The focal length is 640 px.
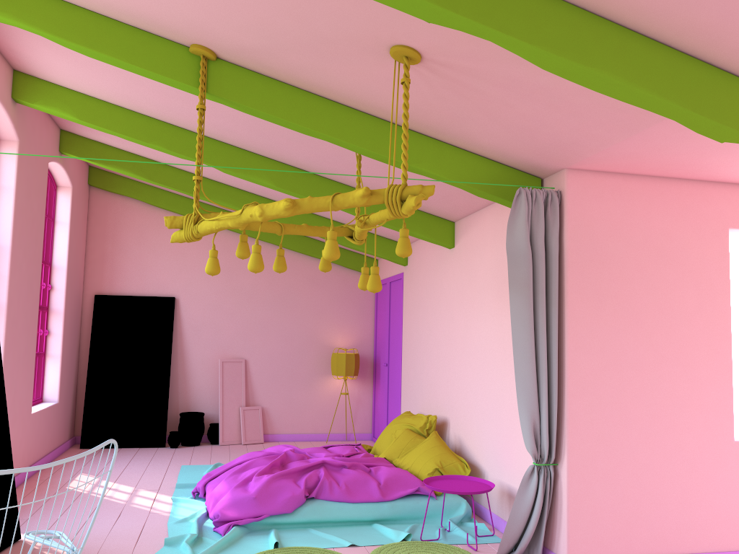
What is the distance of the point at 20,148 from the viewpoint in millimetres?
6433

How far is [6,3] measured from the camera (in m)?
4.28

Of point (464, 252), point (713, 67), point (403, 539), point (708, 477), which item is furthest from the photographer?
point (464, 252)

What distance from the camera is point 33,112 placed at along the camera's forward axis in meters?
6.80

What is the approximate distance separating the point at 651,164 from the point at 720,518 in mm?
2701

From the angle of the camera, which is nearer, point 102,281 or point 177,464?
point 177,464

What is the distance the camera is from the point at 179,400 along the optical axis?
9738 millimetres

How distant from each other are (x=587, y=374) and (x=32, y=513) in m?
4.93

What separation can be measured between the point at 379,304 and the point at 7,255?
18.1 ft

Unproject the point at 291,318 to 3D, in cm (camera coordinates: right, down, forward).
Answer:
(-124, 54, 1022)

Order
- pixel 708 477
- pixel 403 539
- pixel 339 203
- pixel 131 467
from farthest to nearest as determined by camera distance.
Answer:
1. pixel 131 467
2. pixel 403 539
3. pixel 708 477
4. pixel 339 203

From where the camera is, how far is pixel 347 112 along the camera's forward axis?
15.6 feet

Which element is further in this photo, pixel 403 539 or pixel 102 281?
pixel 102 281

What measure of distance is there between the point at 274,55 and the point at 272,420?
688 centimetres

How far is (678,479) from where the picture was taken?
187 inches

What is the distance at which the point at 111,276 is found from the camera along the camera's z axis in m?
9.66

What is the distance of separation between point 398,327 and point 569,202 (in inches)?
186

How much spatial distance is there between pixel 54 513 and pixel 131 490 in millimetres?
980

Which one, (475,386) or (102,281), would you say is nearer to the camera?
(475,386)

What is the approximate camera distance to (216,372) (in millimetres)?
9897

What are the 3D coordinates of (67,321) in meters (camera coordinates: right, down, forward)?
(-4.10, 0.50, 8.68)

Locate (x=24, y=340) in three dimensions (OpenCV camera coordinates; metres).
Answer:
(-3.68, 0.60, 6.82)

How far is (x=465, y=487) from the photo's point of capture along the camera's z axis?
529 cm
